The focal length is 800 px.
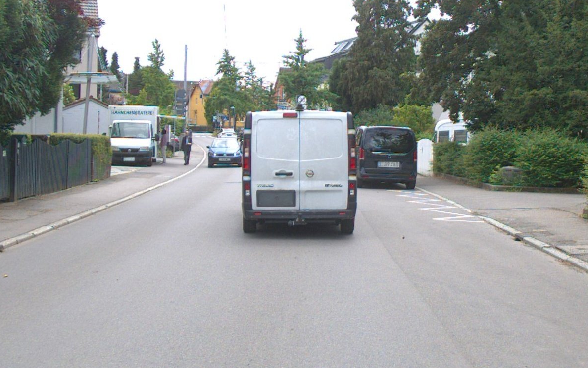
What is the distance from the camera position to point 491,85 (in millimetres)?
26704

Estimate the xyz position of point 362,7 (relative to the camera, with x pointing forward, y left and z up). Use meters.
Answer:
(59.67, -5.15, 12.68)

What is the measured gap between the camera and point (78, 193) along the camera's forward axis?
2081 cm

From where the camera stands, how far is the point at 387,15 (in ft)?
198

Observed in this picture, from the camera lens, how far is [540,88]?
85.7 feet

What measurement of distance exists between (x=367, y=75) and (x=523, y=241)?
46664 mm

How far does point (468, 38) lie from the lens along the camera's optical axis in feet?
100

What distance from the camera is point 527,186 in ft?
76.3

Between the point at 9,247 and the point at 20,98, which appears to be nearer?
the point at 9,247

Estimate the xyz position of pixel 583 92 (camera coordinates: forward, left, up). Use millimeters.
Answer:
(23274, -8647, 2586)

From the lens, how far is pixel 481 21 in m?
26.8

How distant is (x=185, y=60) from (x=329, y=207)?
192ft

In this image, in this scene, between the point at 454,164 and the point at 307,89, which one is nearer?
the point at 454,164

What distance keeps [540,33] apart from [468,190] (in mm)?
6969

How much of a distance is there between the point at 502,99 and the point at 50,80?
15.5m

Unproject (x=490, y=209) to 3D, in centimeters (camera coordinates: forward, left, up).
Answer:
(1802, -448, -56)

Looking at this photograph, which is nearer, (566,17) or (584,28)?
(584,28)

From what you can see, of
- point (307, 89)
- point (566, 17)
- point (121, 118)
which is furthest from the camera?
point (307, 89)

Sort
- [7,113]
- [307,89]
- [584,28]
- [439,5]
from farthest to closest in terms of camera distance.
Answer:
1. [307,89]
2. [439,5]
3. [584,28]
4. [7,113]

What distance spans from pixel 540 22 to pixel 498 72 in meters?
2.29

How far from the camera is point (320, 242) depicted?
11930mm

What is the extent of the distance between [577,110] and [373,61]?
32.6 metres

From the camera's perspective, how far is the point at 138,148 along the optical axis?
37.1m
